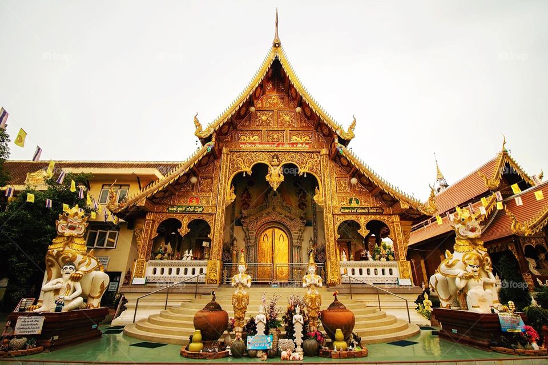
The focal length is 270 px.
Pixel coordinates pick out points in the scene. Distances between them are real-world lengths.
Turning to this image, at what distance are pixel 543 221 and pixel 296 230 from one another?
816 centimetres

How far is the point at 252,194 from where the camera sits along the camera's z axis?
1195cm

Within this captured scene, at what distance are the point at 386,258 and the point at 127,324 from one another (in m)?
8.30

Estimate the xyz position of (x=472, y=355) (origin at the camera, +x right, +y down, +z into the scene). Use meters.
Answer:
(3.06, 2.67, 4.20)

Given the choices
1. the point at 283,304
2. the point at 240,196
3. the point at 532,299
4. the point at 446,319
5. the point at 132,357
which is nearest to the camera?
the point at 132,357

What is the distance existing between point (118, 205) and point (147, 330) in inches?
162

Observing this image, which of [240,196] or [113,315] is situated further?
[240,196]

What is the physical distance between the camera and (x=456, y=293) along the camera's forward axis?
5359mm

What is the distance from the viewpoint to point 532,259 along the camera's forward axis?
929 cm

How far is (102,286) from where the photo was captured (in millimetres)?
5660

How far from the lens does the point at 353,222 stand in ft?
37.5

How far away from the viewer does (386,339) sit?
5355 millimetres

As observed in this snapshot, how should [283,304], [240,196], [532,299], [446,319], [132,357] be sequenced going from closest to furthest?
1. [132,357]
2. [446,319]
3. [283,304]
4. [532,299]
5. [240,196]

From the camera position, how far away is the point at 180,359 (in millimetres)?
4082

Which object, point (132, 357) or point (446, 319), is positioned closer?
point (132, 357)

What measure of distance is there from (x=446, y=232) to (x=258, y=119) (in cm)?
1000

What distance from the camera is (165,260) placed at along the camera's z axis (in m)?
8.68

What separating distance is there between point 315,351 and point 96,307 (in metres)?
4.53

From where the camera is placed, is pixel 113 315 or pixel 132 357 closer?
pixel 132 357

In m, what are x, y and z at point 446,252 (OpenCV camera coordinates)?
(3.65, 1.47, 5.75)

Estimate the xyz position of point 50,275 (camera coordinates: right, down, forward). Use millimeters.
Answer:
(-4312, 1795, 5242)

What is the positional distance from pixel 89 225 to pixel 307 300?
12.1m

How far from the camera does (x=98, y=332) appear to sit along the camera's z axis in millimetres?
5598
